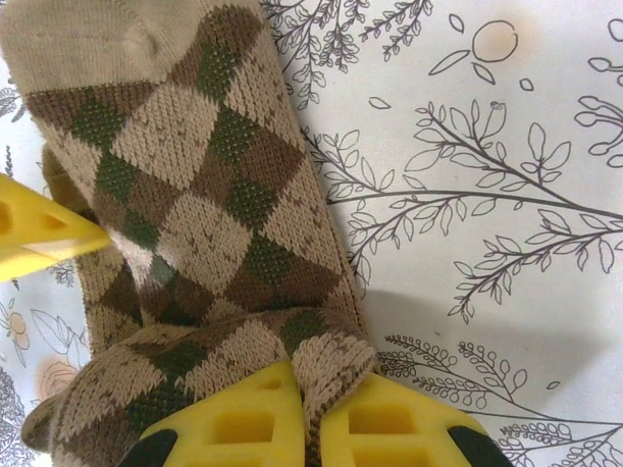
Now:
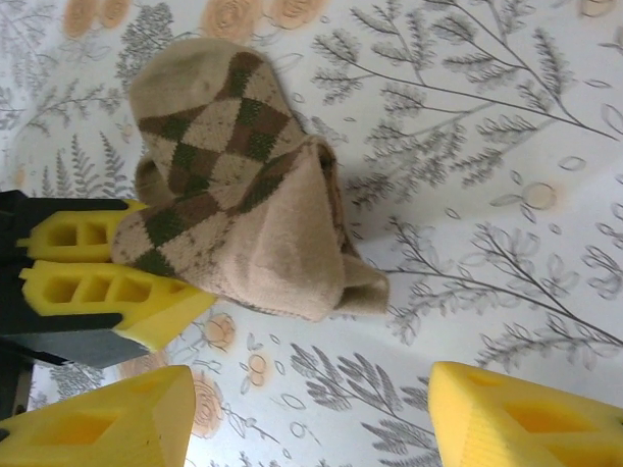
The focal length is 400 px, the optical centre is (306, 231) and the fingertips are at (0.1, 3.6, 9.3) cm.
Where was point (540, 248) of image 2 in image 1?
[510, 118]
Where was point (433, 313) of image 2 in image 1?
[384, 248]
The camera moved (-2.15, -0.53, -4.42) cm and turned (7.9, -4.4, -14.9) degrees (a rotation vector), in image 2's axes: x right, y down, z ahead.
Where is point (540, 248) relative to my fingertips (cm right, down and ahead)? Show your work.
Same point in image 1: (510, 118)
Lens distortion: small
With the camera's turn undone = (510, 118) rotated by (-7.9, 4.4, 14.9) degrees = (561, 232)
Parallax in x = 561 − 540 = 21 px
Pixels from centre = 561 − 306 = 255 px
Depth = (focal length × move right − pixels from centre × move ahead) ÷ parallax = (400 × (-2.15) − 255 × (-4.42)) ÷ 21 = (-860 − (-1127.1)) ÷ 21 = 267.1 ÷ 21 = 12.7 cm
Right of the camera = (x − centre x) × depth ÷ focal length = (540 − 306) × 12.7 ÷ 400 = 7.4 cm
Down from the camera = (y − centre y) × depth ÷ focal length = (248 − 231) × 12.7 ÷ 400 = 0.5 cm
Offset = (right, down, depth) − fingertips = (7.4, 0.5, 12.7) − (0.1, 3.6, 9.3) = (7.3, -3.1, 3.4) cm
If I closed now, would that point be between the fingertips? no
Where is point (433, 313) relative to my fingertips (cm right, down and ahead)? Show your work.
Same point in image 1: (384, 248)
Lens distortion: small
With the camera's turn undone = (384, 248) rotated by (-7.9, 4.4, 14.9) degrees = (403, 329)
Parallax in x = 403 − 433 = -30 px
Pixels from centre = 403 − 306 = 97 px
Depth = (focal length × move right − pixels from centre × move ahead) ÷ parallax = (400 × (-2.15) − 97 × (-4.42)) ÷ (-30) = (-860 − (-428.74)) ÷ (-30) = -431.26 ÷ (-30) = 14.4 cm
Right of the camera = (x − centre x) × depth ÷ focal length = (433 − 306) × 14.4 ÷ 400 = 4.6 cm
Down from the camera = (y − centre y) × depth ÷ focal length = (313 − 231) × 14.4 ÷ 400 = 3.0 cm
Offset = (right, down, depth) − fingertips = (4.6, 3.0, 14.4) − (0.1, 3.6, 9.3) = (4.5, -0.6, 5.1) cm
If I closed now, would that point be between the fingertips? no
